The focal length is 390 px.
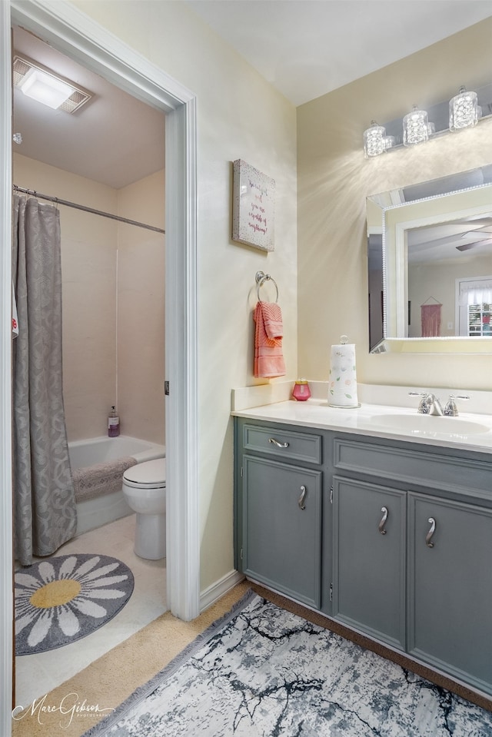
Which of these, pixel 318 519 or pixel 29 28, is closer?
pixel 29 28

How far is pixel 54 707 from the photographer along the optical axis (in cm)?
125

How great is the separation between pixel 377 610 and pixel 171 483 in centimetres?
92

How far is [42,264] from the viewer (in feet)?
7.54

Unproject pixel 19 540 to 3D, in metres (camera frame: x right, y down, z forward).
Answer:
(-1.18, 0.89, 2.04)

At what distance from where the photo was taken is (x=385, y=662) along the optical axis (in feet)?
4.71

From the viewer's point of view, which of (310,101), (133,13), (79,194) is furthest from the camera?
(79,194)

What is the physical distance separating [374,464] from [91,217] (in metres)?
2.88

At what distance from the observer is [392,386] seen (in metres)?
1.97

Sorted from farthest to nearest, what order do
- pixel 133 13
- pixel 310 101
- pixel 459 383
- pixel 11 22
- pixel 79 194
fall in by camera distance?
1. pixel 79 194
2. pixel 310 101
3. pixel 459 383
4. pixel 133 13
5. pixel 11 22

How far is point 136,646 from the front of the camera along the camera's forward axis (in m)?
1.50

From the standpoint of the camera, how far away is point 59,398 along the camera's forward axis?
2.34 m

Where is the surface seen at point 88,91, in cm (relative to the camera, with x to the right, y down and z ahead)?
(-80, -140, 199)

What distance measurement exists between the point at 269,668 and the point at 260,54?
8.57ft

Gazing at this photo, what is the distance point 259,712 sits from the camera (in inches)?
48.7

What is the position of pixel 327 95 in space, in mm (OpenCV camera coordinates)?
(453, -1509, 2174)

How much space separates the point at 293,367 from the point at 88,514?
5.11ft

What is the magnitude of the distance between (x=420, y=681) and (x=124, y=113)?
2911 mm

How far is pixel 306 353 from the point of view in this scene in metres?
2.31

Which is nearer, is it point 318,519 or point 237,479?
point 318,519

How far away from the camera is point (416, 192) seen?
1.86m

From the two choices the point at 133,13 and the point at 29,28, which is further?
the point at 133,13

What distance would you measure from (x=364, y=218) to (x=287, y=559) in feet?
5.55
